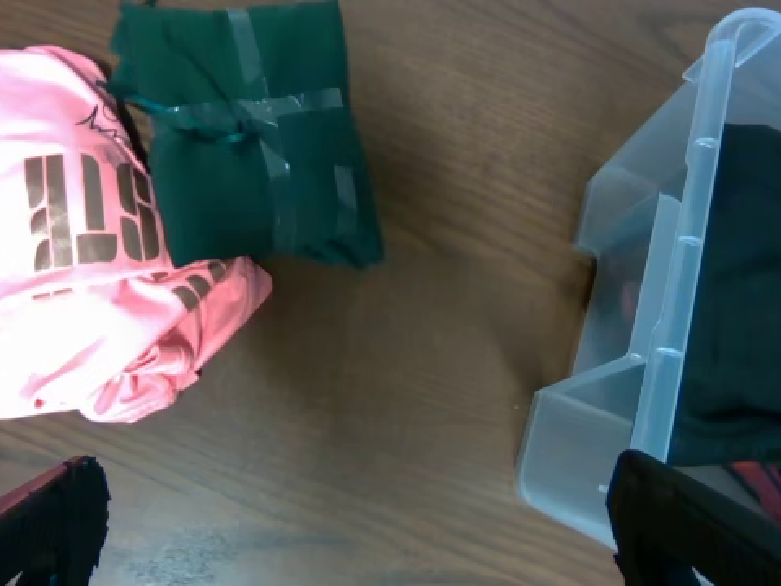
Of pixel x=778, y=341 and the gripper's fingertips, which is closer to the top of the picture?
Pixel x=778, y=341 is closer to the top edge than the gripper's fingertips.

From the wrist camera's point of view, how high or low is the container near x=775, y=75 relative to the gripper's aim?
The container is 55 millimeters up.

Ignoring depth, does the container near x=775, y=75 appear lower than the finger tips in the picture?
No.

